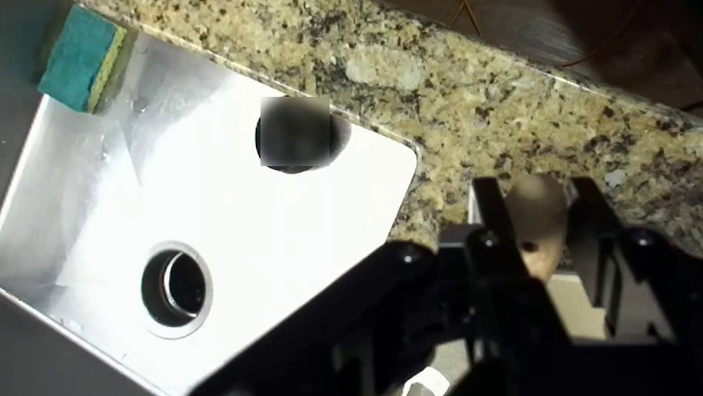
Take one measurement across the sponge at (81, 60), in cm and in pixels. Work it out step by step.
Actual size: about 7.8 cm
Endpoints: (53, 47), (111, 74)
Size in the image = sqrt((111 - 53)^2 + (74 - 47)^2) = 64 px
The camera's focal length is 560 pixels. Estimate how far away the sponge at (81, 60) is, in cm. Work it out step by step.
Depth = focal length * actual size / size in the image = 560 * 7.8 / 64 = 68.2 cm
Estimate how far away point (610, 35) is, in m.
1.22
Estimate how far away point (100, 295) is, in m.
0.68
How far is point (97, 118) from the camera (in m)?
0.69
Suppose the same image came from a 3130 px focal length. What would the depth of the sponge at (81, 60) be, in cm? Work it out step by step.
Depth = focal length * actual size / size in the image = 3130 * 7.8 / 64 = 381.5 cm
